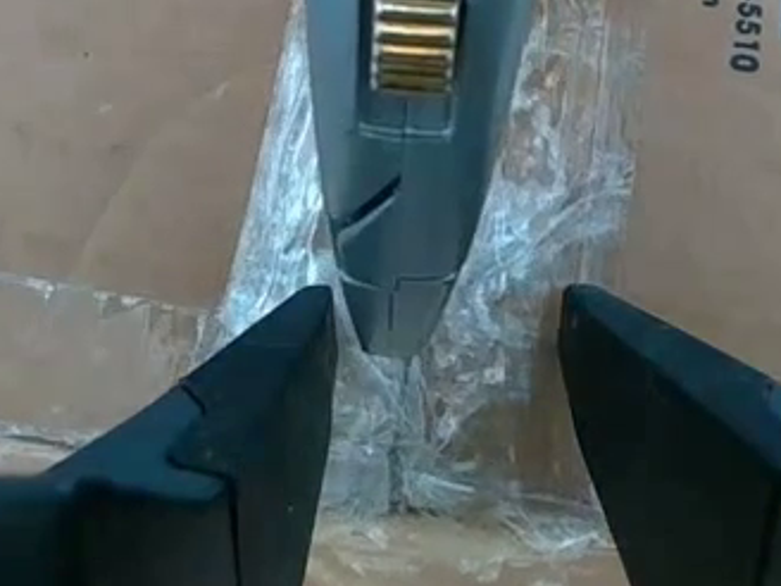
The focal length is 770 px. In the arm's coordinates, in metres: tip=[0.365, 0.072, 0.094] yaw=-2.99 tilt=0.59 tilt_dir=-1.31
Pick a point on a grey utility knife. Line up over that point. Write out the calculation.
Grey utility knife: at (403, 20)
Going straight down, the gripper lands at: (456, 330)
Error right in the picture ≈ -0.004 m
Error up in the picture ≈ 0.028 m
Picture right, in the arm's axes = (cos(yaw), sin(yaw)) = (cos(-2.99), sin(-2.99)) = (-0.989, -0.151)
Picture up, in the arm's axes = (-sin(yaw), cos(yaw)) = (0.151, -0.989)
Move = error right × picture right + error up × picture up = -0.004 × (-0.989, -0.151) + 0.028 × (0.151, -0.989) = (0.008, -0.027) m
New position = tip + move = (0.365, 0.072) + (0.008, -0.027) = (0.373, 0.045) m
Length of the move = √(0.008² + (-0.027)²) = 0.028 m
Already lined up (within 0.02 m)? 0.028 ≥ 0.02, so no
